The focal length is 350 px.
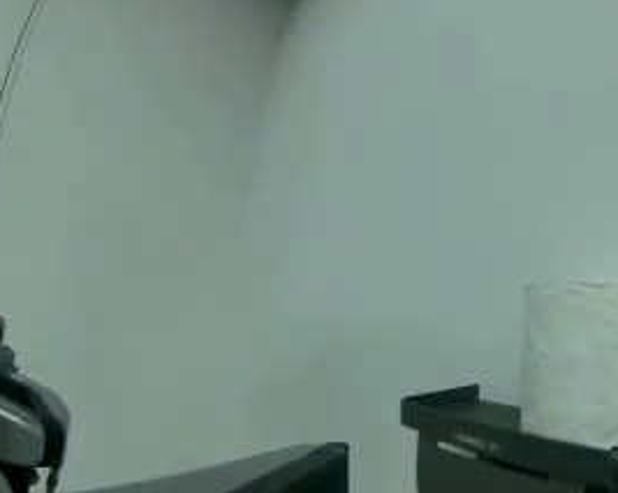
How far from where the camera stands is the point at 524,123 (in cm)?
28.8

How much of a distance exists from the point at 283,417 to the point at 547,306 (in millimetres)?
649

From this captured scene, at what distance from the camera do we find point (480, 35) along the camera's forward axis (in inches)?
14.63

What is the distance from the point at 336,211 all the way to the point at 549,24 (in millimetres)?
424

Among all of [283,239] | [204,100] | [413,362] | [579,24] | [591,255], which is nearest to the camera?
[591,255]

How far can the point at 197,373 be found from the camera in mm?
1091

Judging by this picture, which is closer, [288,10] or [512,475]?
[512,475]

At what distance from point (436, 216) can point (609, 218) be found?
203mm

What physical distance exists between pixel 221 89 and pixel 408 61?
92.8cm

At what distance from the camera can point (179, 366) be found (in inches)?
42.60

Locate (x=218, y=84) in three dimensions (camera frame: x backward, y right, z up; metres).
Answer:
(-1.273, -0.342, 0.553)

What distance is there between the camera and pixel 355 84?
662 mm

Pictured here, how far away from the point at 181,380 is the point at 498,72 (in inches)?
43.81

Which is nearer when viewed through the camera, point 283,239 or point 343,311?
point 343,311

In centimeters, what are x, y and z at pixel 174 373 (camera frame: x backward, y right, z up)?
(-107.5, -41.3, -35.8)

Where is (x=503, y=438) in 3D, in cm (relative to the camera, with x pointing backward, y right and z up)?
(-15.6, 9.8, -10.9)

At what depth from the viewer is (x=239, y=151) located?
1.268 m

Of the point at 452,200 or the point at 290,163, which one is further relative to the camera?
the point at 290,163

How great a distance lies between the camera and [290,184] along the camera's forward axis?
0.854m

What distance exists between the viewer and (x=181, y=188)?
46.48 inches

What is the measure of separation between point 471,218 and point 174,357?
1.006m

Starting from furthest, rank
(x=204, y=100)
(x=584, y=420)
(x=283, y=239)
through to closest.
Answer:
(x=204, y=100), (x=283, y=239), (x=584, y=420)

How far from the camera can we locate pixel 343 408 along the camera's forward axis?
49.6 centimetres
